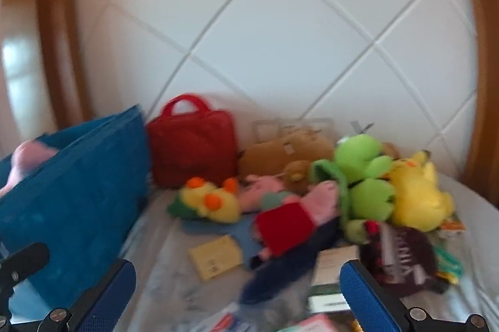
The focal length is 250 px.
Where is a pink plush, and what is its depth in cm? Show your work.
Pixel: (262, 185)
Endpoints: (239, 203), (274, 176)
Size in pixels = √((274 − 239)² + (203 − 176)²) = 44 px
Real size ≈ 11.2 cm
Distance = focal length × real size ÷ size in pixels = 250 × 11.2 ÷ 44 = 63.6 cm
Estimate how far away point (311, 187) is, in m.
0.548
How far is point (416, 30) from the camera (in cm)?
53.7
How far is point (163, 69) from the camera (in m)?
0.753
